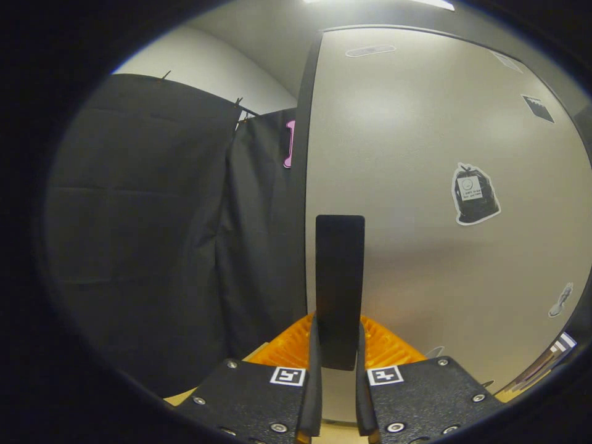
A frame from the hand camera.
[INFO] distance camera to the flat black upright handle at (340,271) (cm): 11
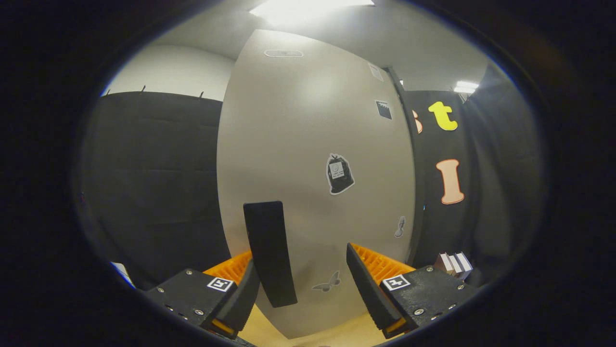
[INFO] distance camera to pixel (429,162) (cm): 75
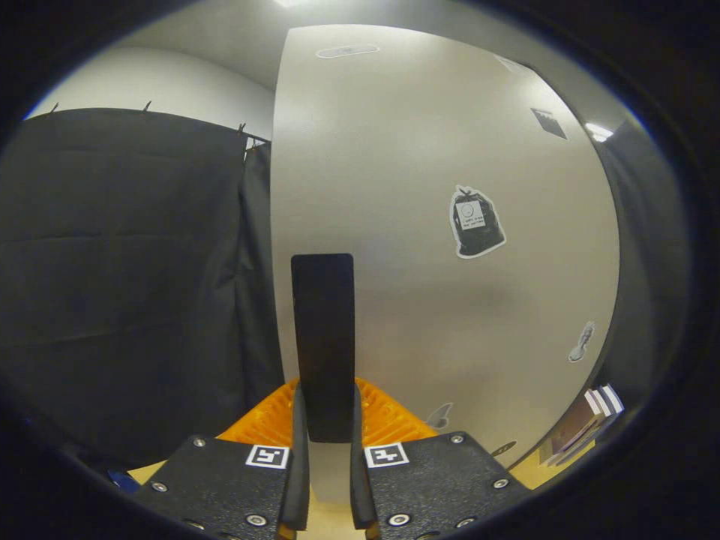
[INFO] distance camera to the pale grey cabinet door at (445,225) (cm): 15
